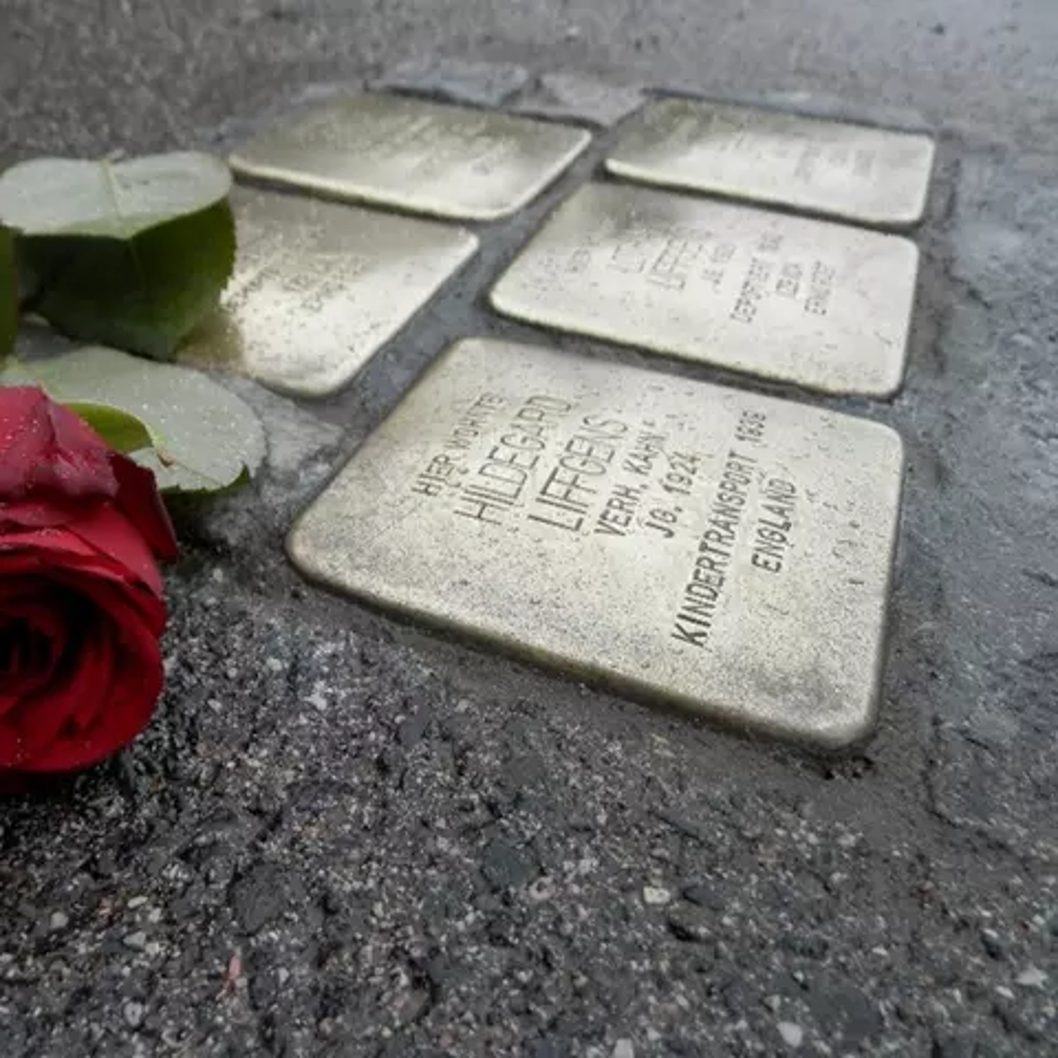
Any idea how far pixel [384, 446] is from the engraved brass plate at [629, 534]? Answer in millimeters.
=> 53mm
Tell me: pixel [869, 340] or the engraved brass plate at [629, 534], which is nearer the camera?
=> the engraved brass plate at [629, 534]
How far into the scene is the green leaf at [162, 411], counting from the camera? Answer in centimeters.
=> 33.9cm
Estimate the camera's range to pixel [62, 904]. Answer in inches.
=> 10.8in
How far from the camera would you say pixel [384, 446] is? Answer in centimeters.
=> 35.7cm
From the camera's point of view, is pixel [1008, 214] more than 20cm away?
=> yes
